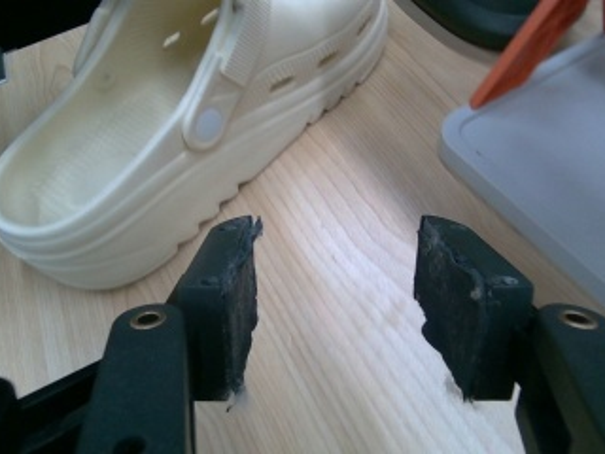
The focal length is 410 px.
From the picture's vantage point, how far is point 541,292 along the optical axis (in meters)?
0.18

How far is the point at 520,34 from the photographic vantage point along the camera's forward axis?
0.21 meters

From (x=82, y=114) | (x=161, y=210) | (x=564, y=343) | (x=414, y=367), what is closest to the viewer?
(x=564, y=343)

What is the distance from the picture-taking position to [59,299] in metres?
0.21

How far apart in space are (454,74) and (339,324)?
0.18m

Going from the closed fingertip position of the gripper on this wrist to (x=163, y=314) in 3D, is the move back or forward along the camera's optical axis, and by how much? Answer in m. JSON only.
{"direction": "back", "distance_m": 0.043}

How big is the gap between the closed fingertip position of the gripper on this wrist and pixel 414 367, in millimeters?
87

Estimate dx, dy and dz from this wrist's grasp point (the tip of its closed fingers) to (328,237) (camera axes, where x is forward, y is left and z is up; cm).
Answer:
(9.7, -0.4, 0.1)

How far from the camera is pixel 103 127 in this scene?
220 mm

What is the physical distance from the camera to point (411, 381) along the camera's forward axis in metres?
0.17

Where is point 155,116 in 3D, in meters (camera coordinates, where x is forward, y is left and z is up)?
(0.230, 0.082, 0.062)

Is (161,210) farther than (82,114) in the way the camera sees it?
No

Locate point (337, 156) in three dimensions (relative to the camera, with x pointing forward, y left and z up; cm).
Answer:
(23.7, -2.0, 4.1)

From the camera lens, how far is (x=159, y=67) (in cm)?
23.1

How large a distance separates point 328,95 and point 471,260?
0.19 meters

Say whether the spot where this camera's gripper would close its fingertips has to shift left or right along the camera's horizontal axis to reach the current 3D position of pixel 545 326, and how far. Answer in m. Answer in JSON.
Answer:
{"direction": "right", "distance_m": 0.031}

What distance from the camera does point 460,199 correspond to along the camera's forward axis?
0.21 meters

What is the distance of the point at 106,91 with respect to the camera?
0.714 feet

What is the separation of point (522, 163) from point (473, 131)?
3.1 centimetres

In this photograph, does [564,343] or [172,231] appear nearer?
[564,343]

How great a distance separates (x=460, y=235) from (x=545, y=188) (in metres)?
0.14

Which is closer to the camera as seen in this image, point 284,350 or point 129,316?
point 129,316

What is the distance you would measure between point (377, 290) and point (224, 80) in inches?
4.57

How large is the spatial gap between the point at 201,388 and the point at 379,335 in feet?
0.39

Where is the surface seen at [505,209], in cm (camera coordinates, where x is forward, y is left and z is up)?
(20.1, -10.0, 0.9)

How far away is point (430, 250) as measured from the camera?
95 millimetres

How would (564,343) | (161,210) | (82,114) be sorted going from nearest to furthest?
(564,343) → (161,210) → (82,114)
